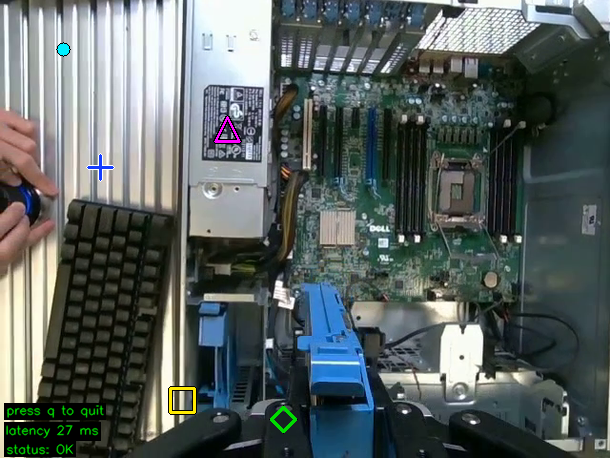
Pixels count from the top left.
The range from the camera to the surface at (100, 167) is 0.477 metres.
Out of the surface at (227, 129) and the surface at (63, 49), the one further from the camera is the surface at (63, 49).
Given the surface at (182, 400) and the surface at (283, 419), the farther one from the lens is the surface at (182, 400).
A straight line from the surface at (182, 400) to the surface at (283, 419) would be 0.285 metres long.
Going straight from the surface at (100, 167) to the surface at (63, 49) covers 0.157 metres.
